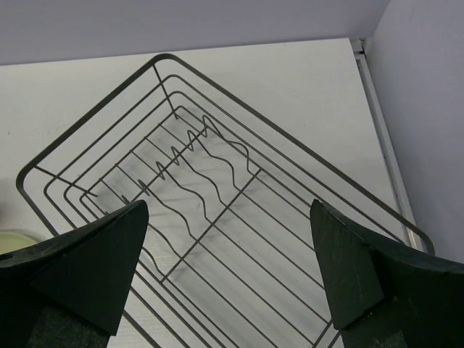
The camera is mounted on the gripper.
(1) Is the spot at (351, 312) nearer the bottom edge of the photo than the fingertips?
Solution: yes
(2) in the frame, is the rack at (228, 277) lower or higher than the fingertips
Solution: lower
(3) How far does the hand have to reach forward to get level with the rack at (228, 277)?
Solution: 56 millimetres
